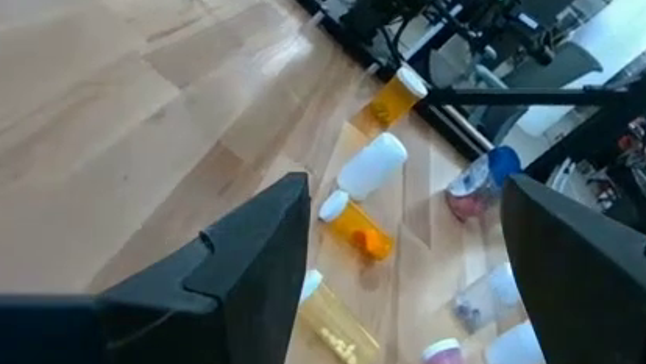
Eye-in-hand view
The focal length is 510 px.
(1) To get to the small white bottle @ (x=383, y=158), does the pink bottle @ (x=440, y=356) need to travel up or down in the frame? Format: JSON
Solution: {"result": "up"}
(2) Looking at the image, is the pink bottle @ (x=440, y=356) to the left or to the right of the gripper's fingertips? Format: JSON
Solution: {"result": "right"}
